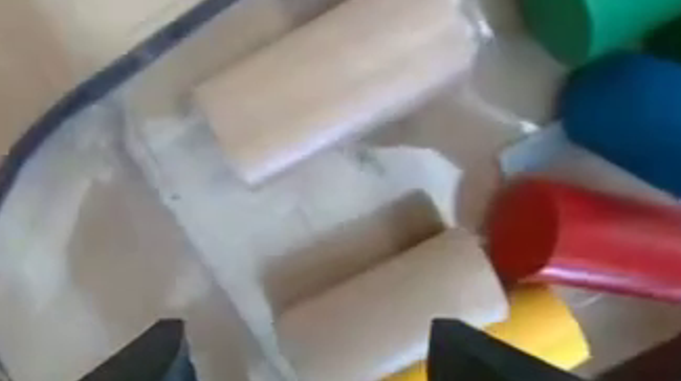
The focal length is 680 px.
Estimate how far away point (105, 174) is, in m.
0.19
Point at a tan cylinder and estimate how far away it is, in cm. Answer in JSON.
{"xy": [386, 298], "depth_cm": 19.9}
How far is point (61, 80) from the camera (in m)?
0.17
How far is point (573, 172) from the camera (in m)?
0.21
